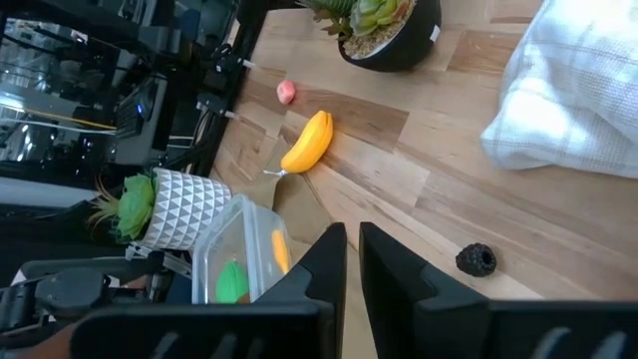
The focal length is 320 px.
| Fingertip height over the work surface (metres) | 0.16 |
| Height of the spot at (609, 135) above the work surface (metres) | 0.03 |
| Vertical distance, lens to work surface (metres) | 0.25 |
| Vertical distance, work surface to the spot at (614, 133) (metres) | 0.03 |
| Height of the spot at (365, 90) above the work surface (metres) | 0.00 |
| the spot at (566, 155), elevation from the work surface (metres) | 0.03 |
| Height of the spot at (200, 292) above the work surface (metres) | 0.05 |
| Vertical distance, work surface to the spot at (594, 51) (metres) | 0.04 |
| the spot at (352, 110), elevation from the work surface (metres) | 0.00 |
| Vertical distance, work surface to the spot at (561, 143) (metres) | 0.04 |
